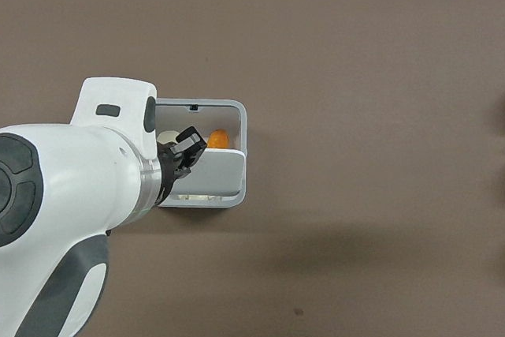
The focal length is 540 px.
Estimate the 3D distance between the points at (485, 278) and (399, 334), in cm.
16.3
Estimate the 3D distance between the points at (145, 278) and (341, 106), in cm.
42.5
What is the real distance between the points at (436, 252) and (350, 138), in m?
0.23
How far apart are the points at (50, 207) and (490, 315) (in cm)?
78.3
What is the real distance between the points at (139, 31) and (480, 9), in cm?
58.6
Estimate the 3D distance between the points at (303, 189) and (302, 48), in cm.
23.7
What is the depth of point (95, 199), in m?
0.38
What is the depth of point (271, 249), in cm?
86.1
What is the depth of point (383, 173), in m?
0.89
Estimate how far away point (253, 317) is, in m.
0.85
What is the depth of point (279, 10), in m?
0.92
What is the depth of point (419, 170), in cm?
88.6
